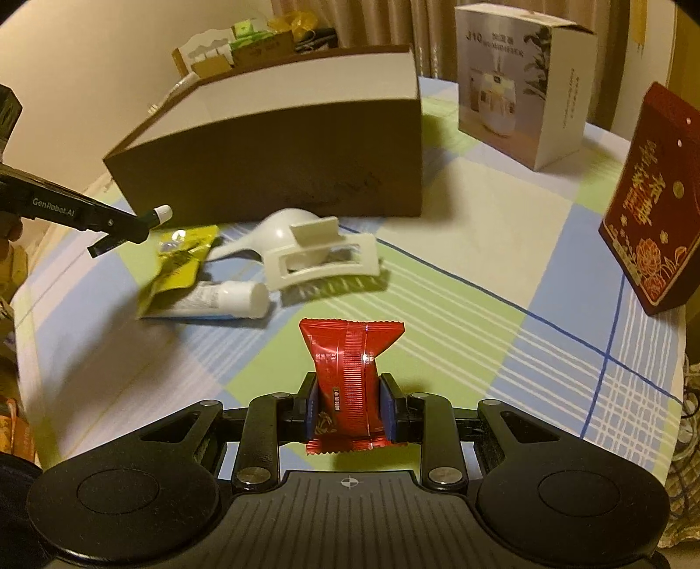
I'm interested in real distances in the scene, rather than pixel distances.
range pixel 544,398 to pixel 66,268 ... 0.59 m
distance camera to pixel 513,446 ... 0.06 m
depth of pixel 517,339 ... 0.21 m
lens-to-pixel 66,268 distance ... 0.36 m
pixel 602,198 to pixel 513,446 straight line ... 0.37 m
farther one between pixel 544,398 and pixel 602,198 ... Pixel 602,198
